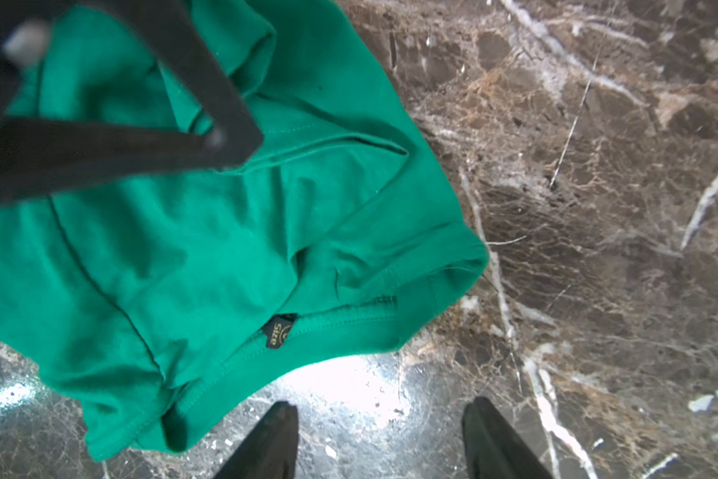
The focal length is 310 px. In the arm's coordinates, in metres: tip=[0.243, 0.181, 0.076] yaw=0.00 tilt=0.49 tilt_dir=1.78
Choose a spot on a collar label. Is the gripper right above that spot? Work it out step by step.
Collar label: at (278, 330)
Going straight down, the gripper lands at: (394, 351)
Error right in the image ≈ -0.059 m
Error up in the image ≈ 0.007 m
Image right, in the arm's axes = (cos(yaw), sin(yaw)) = (cos(0.00), sin(0.00)) = (1.000, 0.000)
Image up, in the arm's axes = (-sin(yaw), cos(yaw)) = (0.000, 1.000)
Move = error right × image right + error up × image up = -0.059 × (1.000, 0.000) + 0.007 × (0.000, 1.000) = (-0.059, 0.007) m
Target = tip + move = (0.243, 0.181) + (-0.059, 0.007) = (0.184, 0.188) m
Distance to move = √((-0.059)² + 0.007²) = 0.059 m
Lined up (within 0.02 m)? 0.059 ≥ 0.02, so no
